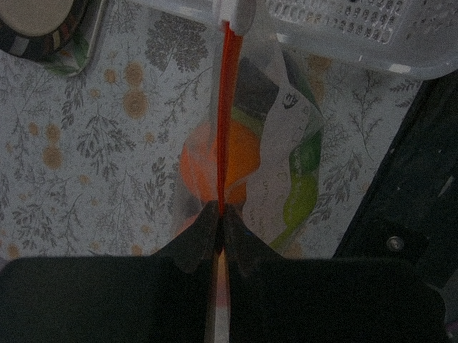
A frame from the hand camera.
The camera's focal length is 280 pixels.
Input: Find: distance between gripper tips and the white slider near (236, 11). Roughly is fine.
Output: I'd put it at 4 inches.
